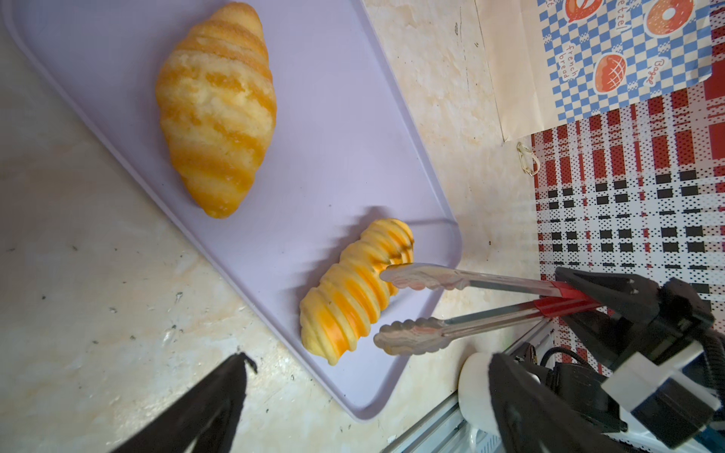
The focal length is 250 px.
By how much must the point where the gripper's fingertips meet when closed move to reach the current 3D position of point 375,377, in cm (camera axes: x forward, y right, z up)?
(17.9, 0.9, -10.4)

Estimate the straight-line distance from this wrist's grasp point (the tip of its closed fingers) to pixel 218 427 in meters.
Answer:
0.050

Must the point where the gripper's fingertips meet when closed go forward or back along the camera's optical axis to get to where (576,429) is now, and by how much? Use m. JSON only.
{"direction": "back", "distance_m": 0.033}

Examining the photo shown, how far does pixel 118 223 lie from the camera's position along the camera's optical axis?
0.496 ft

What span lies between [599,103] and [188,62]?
589 millimetres

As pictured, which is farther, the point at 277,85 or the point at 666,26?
the point at 666,26

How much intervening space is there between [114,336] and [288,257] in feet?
0.364

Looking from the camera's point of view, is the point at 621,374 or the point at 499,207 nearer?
the point at 621,374

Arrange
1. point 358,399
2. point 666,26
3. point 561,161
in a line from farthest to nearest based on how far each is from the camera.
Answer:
point 561,161 → point 666,26 → point 358,399

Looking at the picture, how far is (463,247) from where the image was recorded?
0.418 metres

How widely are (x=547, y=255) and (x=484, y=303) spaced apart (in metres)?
0.401

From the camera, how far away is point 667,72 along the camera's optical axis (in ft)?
1.232

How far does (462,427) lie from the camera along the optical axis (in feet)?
1.237

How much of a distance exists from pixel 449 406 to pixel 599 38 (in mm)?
577

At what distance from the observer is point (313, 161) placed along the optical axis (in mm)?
239

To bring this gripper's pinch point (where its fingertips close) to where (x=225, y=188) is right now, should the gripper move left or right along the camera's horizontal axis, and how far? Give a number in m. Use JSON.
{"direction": "left", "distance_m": 0.090}

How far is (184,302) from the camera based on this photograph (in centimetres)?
17.0

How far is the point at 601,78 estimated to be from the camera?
420 millimetres

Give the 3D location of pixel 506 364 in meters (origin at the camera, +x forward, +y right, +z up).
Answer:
(0.085, 0.046, -0.044)

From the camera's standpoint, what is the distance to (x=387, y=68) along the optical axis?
30.4 centimetres

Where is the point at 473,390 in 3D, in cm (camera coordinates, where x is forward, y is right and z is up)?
(35.6, 14.8, -21.9)

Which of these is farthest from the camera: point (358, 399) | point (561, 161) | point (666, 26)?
point (561, 161)

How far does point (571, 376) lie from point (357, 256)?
0.435 m

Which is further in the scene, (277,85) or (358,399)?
(358,399)

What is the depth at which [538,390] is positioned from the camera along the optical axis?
0.073 meters

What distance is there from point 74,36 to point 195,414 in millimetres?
201

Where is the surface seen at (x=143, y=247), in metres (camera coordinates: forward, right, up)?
(0.158, -0.140, -0.014)
